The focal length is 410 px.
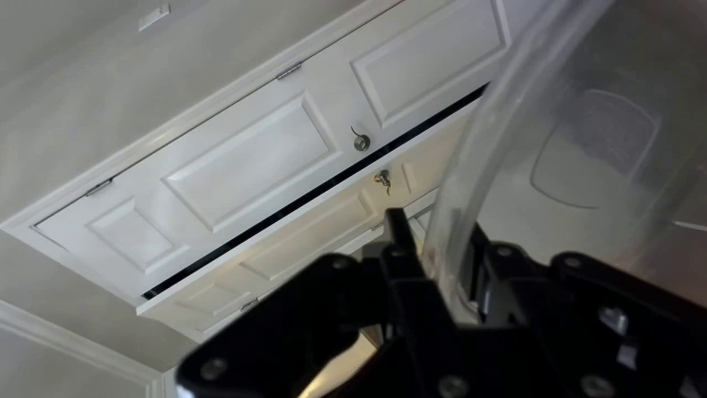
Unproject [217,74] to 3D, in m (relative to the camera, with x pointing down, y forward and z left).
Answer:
(-0.392, 1.271, 0.431)

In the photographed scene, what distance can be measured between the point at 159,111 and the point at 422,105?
91.8 centimetres

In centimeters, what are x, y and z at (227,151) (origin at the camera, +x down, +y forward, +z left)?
(-16.5, 138.7, 43.7)

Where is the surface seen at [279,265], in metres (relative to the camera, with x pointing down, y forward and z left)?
(0.297, 1.836, 0.346)

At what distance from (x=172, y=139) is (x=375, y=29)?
0.743 m

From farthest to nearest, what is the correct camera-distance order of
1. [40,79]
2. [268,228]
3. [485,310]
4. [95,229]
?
[268,228], [95,229], [40,79], [485,310]

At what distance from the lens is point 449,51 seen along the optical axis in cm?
145.2

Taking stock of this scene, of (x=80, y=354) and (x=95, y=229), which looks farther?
(x=80, y=354)

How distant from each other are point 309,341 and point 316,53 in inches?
50.82

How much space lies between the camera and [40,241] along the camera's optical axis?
1.347 meters

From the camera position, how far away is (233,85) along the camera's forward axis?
1275mm

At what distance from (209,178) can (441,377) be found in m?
1.460

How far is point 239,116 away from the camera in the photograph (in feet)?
4.360

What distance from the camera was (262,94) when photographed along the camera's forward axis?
1309 millimetres

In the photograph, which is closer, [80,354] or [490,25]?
[490,25]

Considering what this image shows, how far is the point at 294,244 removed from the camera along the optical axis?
1759mm

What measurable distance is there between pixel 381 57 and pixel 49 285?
147.7 cm

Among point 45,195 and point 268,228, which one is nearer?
point 45,195

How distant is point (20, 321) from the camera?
1527 millimetres

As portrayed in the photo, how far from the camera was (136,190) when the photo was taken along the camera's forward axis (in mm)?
1360

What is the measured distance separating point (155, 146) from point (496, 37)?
1.250m

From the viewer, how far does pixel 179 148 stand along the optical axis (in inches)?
52.16

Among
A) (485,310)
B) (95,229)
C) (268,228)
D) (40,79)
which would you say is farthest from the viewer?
(268,228)
